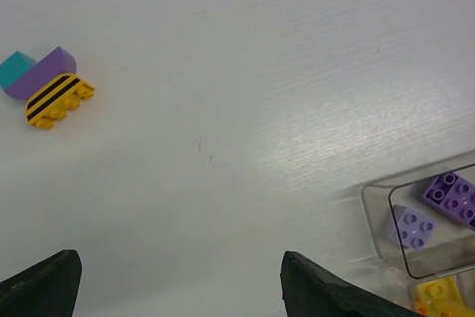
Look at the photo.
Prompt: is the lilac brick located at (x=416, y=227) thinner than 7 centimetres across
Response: yes

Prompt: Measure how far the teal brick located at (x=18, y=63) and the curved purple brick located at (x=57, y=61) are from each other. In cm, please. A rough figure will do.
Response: 4

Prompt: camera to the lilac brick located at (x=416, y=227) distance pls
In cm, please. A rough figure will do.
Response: 34

